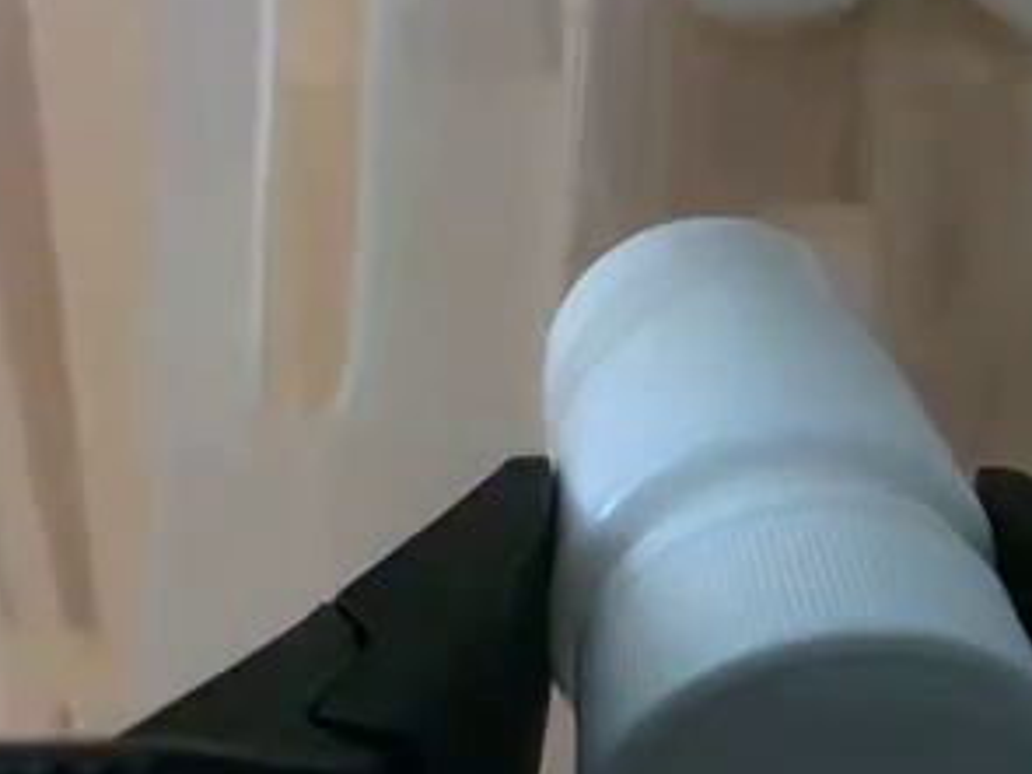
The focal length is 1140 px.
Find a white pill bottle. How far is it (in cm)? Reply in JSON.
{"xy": [757, 499], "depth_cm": 8.5}
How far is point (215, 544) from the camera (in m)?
0.19
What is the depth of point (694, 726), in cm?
7.5
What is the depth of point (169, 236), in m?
0.19
